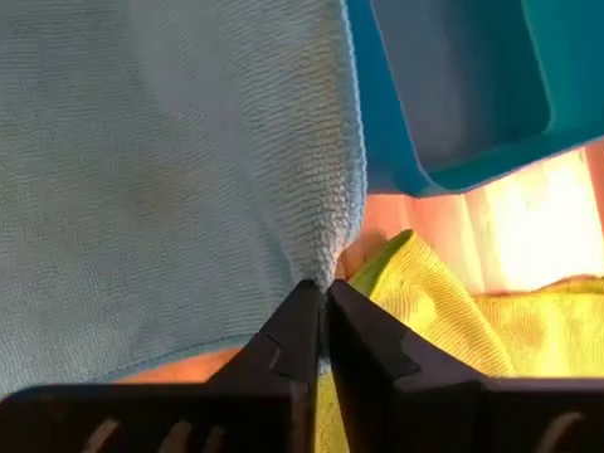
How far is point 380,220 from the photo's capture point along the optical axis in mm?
223

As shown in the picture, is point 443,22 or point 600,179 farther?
point 600,179

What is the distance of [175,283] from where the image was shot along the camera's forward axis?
0.160 metres

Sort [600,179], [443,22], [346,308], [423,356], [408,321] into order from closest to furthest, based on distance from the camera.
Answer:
[423,356] < [346,308] < [408,321] < [443,22] < [600,179]

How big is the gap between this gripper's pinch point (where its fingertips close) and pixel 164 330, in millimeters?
85

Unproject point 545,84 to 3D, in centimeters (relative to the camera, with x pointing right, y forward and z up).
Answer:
(16.5, 27.9, 9.6)

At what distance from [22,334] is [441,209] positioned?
8.45 inches

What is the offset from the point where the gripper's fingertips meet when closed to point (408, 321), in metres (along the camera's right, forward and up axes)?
(0.044, 0.086, -0.027)

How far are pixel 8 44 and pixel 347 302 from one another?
17.0 cm

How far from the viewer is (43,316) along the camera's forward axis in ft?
0.513

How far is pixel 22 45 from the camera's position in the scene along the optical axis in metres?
0.158

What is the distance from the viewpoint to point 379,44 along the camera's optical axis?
0.150 m

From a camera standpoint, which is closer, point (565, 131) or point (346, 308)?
point (346, 308)

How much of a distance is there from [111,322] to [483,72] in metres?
0.255

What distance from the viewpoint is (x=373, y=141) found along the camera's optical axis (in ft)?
0.572

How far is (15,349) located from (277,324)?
134 millimetres

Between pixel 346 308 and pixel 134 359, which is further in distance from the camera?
pixel 134 359

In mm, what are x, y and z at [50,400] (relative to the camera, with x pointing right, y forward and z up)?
(-21, 33, -15)

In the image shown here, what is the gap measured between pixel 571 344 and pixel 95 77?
11.40 inches

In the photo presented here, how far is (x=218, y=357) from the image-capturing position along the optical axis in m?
0.184

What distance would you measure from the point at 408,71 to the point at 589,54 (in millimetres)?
119

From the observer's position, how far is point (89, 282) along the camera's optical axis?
162mm

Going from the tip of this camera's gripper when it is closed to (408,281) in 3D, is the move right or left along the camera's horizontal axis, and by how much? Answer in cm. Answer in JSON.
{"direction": "right", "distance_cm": 4.6}

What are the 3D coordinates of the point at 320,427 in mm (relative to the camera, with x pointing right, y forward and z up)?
(8, 177, -88)

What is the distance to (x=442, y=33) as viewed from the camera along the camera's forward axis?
0.248 meters

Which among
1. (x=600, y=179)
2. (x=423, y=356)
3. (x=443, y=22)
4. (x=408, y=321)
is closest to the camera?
(x=423, y=356)

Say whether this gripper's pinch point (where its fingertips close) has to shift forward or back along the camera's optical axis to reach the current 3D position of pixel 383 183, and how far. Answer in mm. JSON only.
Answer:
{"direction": "forward", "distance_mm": 74}
